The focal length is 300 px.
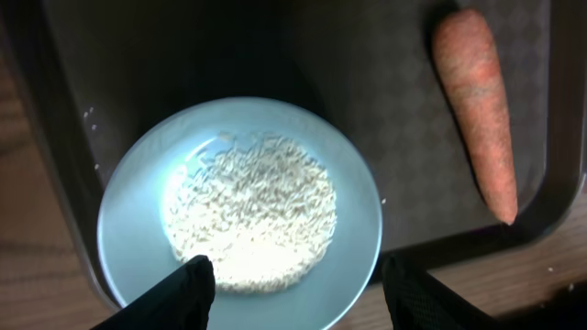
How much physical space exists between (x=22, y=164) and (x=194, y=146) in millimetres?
89

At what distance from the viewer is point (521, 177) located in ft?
0.647

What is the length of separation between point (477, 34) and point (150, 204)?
7.13 inches

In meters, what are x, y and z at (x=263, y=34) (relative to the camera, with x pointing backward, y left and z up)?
(-0.155, 0.017, 0.069)

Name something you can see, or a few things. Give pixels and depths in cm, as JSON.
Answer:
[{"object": "orange carrot", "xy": [477, 109], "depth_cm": 15.7}, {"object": "light-blue bowl", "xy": [128, 220], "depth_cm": 13.1}]

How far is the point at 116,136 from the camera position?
15.5 cm

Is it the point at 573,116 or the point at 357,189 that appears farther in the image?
the point at 573,116

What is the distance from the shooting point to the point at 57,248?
0.539 ft

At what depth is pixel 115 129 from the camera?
154 millimetres

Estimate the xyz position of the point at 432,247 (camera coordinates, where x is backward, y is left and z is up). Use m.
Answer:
(-0.195, -0.090, -0.054)

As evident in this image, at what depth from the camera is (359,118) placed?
172 mm

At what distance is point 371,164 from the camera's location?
0.587ft

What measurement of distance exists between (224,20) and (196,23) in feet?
0.045

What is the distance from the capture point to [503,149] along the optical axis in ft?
0.543

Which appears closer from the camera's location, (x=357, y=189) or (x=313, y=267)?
(x=357, y=189)

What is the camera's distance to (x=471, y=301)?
0.215 metres

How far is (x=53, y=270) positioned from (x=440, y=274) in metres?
0.241
